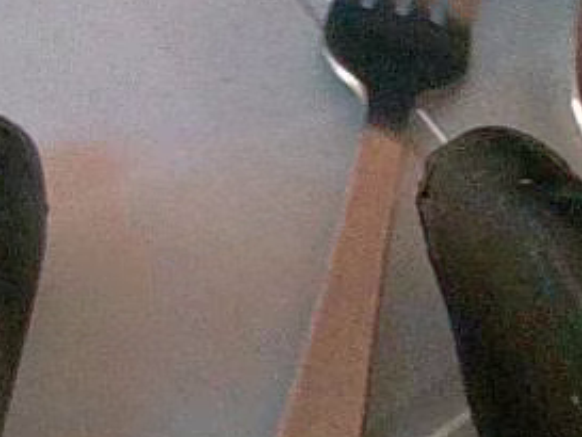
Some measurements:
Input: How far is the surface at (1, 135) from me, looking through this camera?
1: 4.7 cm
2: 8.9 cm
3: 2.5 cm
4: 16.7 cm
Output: 2
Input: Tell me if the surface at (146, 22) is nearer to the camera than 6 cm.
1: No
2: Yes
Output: 1
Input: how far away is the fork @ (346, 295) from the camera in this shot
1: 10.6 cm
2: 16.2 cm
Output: 1
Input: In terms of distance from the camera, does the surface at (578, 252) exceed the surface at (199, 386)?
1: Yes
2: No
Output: 2
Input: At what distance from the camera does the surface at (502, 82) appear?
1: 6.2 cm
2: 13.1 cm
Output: 2
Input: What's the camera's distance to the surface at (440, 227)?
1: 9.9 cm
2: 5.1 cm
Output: 1
